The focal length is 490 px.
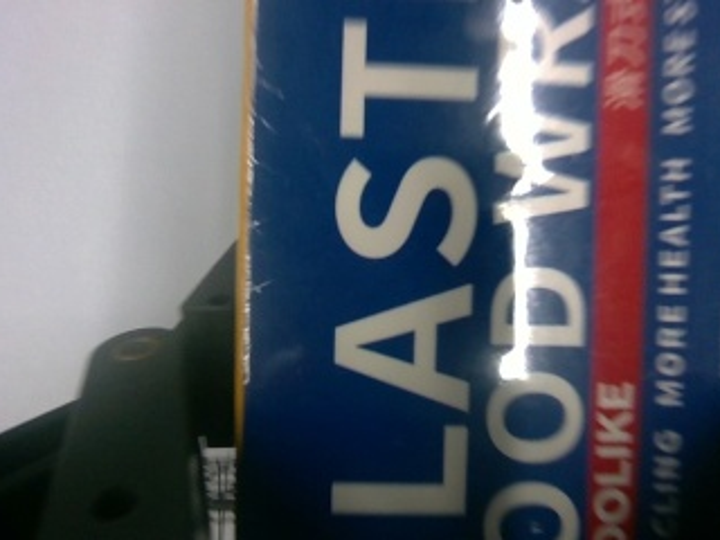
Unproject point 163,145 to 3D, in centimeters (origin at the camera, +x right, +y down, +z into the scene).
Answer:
(-9.8, -6.2, 25.2)

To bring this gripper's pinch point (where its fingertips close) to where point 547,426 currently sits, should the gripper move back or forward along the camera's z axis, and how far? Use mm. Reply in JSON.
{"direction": "back", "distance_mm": 43}

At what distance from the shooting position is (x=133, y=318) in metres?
0.24

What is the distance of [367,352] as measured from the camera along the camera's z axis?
6.9 centimetres

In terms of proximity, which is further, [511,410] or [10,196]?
[10,196]

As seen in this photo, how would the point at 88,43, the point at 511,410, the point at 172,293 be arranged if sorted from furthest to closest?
the point at 88,43 → the point at 172,293 → the point at 511,410

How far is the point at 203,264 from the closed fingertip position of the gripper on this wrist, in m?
0.16

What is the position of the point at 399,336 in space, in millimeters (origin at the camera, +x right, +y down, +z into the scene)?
(6, 9, 69)

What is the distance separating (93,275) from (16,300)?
3.8 cm

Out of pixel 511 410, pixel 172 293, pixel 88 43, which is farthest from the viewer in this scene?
pixel 88 43

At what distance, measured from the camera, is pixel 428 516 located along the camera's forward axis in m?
0.07

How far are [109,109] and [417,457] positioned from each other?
256 millimetres

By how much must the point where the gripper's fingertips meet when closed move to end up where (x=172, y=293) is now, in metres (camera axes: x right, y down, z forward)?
(-0.107, 0.009, 0.128)

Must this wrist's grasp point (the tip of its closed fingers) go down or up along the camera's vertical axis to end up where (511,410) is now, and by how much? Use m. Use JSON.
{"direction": "down", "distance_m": 0.018}

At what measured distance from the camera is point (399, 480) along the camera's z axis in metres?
0.07

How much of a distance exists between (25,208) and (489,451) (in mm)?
265

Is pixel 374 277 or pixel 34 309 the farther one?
pixel 34 309

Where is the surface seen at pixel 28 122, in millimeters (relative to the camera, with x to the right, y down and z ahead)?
(-167, -75, 260)

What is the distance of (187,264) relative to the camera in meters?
0.24

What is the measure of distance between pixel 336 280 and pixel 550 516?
4.5cm

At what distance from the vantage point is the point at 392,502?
0.07 meters

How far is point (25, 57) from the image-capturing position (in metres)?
0.27

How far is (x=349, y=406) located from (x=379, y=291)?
0.02 metres

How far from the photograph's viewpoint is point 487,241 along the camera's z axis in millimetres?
68

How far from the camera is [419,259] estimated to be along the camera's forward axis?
6.9 cm

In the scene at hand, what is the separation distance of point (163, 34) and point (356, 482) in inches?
10.47

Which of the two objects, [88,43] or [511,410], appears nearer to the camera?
[511,410]
